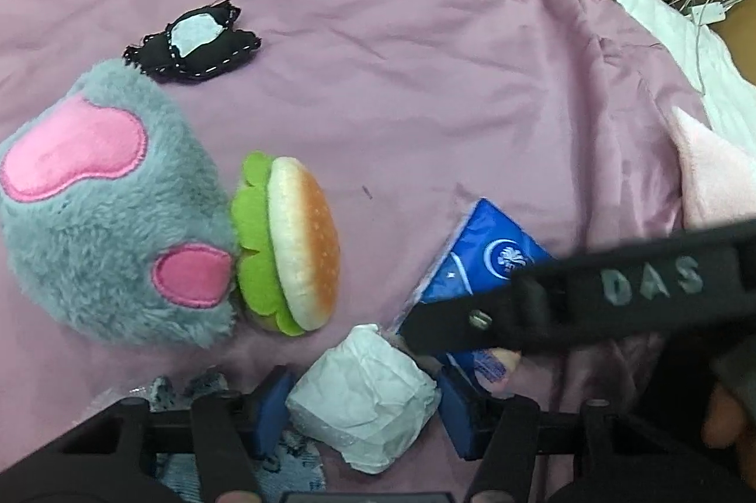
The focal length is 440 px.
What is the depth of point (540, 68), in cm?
26.7
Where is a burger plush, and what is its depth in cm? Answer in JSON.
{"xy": [288, 265], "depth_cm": 12.5}
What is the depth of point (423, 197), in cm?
19.2
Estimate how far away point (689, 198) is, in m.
0.25
